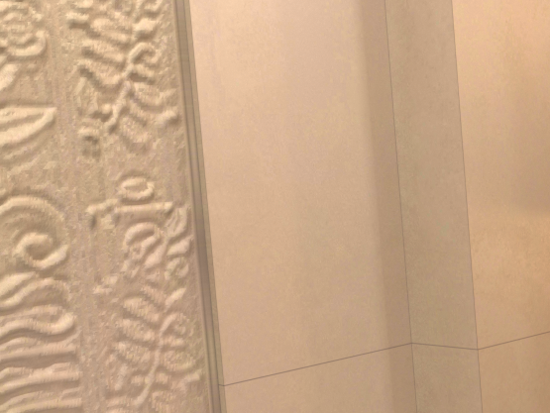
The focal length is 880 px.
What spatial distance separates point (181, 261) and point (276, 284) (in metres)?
0.17

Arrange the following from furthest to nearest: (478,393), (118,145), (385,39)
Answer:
(385,39), (478,393), (118,145)

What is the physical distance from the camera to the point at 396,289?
1612mm

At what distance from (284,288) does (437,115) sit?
405 mm

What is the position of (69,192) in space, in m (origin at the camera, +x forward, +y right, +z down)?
(1.25, -0.30, -0.02)

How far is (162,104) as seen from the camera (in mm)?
1355

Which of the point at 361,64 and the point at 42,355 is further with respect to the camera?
the point at 361,64

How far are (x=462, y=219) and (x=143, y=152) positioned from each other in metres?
0.56

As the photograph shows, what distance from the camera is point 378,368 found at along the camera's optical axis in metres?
1.57

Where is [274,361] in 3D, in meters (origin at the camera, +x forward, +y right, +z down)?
(1.43, 0.00, 0.25)

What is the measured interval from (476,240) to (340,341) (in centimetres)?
29

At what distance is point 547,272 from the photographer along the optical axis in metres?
1.64

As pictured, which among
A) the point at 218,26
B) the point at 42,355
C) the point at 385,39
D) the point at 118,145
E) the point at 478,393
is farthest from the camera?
the point at 385,39

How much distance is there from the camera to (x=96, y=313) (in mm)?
1268

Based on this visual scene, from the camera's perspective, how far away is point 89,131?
128 cm

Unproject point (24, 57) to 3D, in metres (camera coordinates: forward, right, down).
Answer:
(1.22, -0.35, -0.21)

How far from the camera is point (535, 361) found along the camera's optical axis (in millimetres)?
1605

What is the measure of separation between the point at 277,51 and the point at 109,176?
0.37 m

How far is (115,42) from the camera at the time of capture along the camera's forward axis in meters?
1.31

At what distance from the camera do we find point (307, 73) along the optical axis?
1.51 m

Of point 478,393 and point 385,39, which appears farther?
point 385,39

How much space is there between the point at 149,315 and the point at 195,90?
14.0 inches
